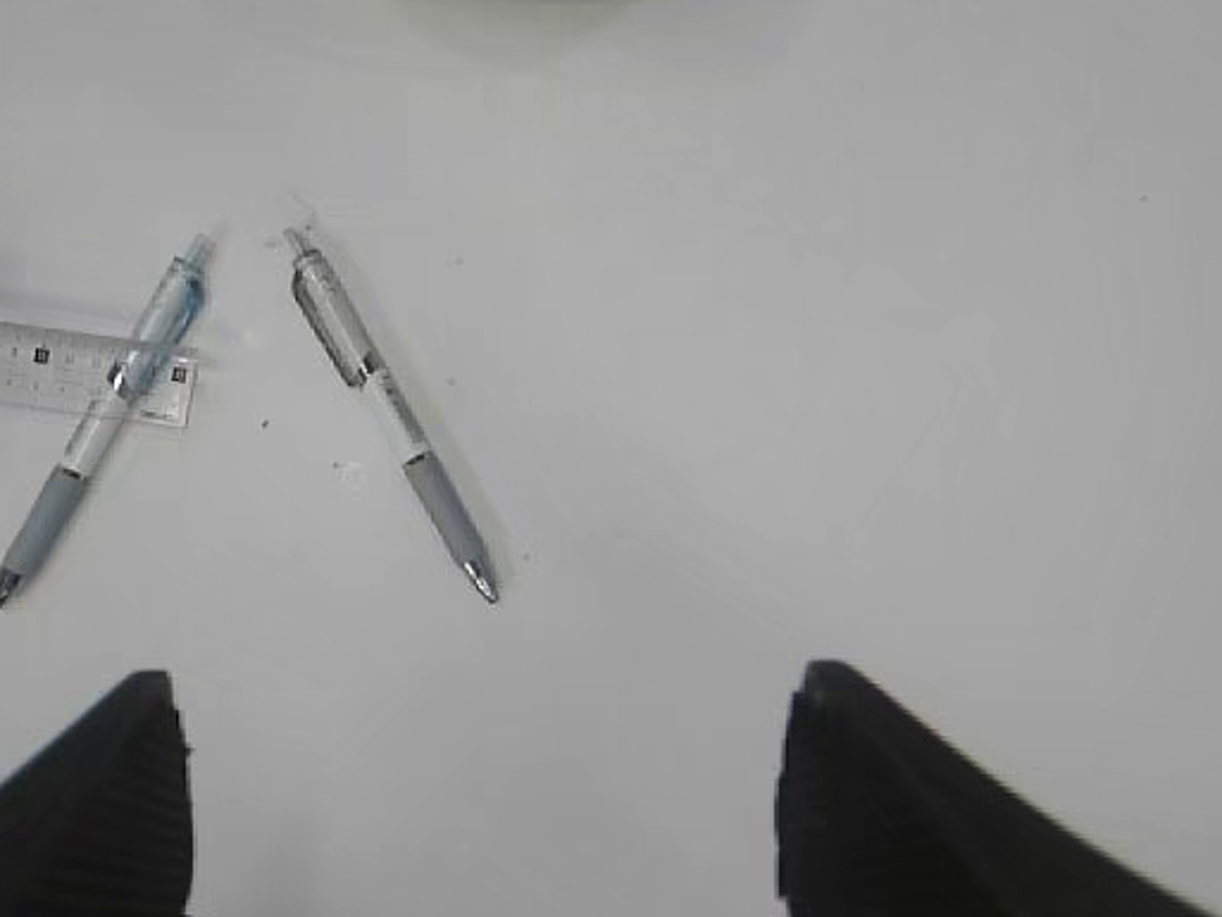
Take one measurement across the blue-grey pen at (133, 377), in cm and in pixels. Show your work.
Actual size ~ 14.8 cm
Opposite edges: (2, 608), (209, 244)
Size in pixels = sqrt((209 - 2)**2 + (608 - 244)**2) = 419 px
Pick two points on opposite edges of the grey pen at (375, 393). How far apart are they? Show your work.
Actual size ~ 15.1 cm
Opposite edges: (286, 234), (492, 604)
Size in pixels = sqrt((492 - 286)**2 + (604 - 234)**2) = 423 px
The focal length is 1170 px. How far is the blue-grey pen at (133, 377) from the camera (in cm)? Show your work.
Depth = focal length * actual size / size in pixels = 1170 * 14.8 / 419 = 41.3 cm
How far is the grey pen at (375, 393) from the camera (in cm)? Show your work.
Depth = focal length * actual size / size in pixels = 1170 * 15.1 / 423 = 41.8 cm
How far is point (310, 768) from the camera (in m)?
0.400
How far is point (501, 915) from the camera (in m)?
0.389
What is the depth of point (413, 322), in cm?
41.3
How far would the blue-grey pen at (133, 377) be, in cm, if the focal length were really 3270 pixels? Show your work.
Depth = focal length * actual size / size in pixels = 3270 * 14.8 / 419 = 115.5 cm
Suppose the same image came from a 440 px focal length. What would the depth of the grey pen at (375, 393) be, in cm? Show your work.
Depth = focal length * actual size / size in pixels = 440 * 15.1 / 423 = 15.7 cm
